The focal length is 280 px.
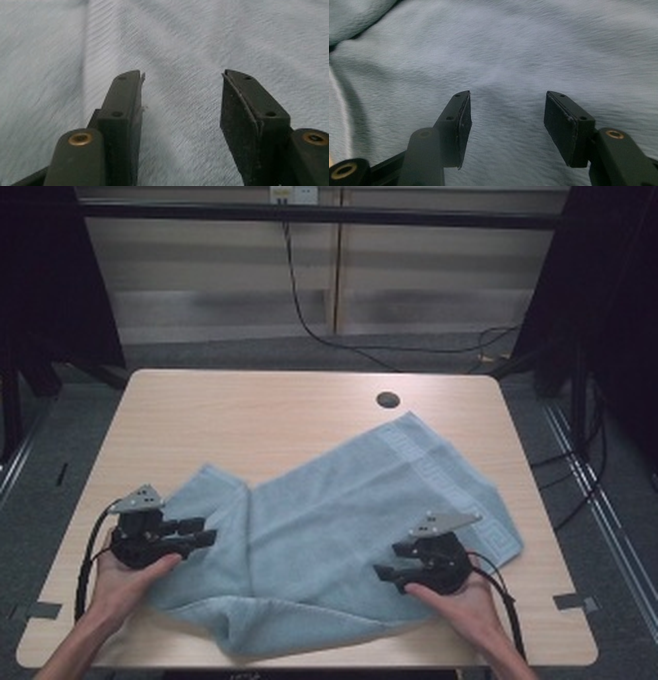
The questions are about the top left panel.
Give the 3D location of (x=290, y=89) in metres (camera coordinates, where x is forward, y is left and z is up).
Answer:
(0.204, -0.091, 0.003)

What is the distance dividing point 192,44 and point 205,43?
0.01 m

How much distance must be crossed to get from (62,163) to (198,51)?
0.15 m

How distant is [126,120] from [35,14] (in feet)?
0.45

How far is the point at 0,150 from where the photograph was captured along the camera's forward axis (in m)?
0.13

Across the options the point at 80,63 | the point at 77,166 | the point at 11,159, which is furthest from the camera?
the point at 80,63

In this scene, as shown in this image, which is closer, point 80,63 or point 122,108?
point 122,108

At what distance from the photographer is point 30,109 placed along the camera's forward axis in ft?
0.47

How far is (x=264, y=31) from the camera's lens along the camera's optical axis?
9.11 inches

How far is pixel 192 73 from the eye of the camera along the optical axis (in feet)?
0.61

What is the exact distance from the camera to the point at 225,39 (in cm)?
21.2

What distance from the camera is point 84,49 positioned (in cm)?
17.2

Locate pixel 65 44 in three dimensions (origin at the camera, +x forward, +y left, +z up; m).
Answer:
(0.170, 0.061, 0.031)

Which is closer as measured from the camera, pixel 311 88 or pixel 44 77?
pixel 44 77

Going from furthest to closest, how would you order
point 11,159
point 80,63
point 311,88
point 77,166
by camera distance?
point 311,88, point 80,63, point 11,159, point 77,166

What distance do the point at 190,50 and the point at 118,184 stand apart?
0.13 meters

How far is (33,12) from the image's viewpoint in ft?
0.57

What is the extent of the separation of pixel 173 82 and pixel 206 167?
2.18 inches

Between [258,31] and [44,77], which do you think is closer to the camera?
[44,77]

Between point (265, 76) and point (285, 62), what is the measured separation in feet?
0.09

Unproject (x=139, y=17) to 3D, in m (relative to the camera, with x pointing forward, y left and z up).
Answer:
(0.200, 0.018, 0.055)

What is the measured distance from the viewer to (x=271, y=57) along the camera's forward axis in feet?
0.71

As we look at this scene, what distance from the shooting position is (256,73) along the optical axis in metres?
0.20
